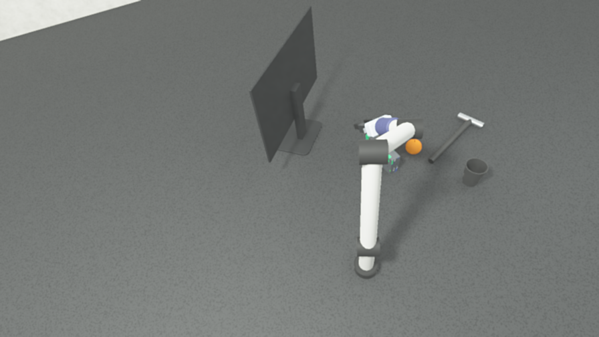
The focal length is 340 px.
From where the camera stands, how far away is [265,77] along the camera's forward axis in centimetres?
111.6

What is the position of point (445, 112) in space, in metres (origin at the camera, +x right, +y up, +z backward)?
(0.673, 0.257, -1.552)

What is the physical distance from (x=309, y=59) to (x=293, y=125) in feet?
1.016

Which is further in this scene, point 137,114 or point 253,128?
point 137,114

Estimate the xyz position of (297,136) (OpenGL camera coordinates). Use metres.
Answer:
(-0.011, 0.146, -1.521)

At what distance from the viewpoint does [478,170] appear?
1272 millimetres

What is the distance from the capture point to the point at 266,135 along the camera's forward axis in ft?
3.993

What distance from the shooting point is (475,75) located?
1695mm

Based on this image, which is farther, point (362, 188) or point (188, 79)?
point (188, 79)

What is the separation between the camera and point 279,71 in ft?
3.946

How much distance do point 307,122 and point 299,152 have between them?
18.9 cm

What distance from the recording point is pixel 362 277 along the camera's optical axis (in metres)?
1.100

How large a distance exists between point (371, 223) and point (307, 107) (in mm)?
911

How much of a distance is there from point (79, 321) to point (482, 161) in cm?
150.9

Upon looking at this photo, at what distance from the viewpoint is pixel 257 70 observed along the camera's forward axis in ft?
6.353

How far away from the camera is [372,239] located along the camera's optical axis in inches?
37.49

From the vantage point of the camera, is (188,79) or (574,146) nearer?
(574,146)

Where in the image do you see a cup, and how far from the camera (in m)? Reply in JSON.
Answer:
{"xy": [475, 167], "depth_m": 1.275}

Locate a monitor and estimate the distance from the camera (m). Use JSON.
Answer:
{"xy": [286, 95], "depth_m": 1.312}

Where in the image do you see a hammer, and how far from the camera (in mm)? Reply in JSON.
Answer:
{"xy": [456, 135], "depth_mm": 1424}
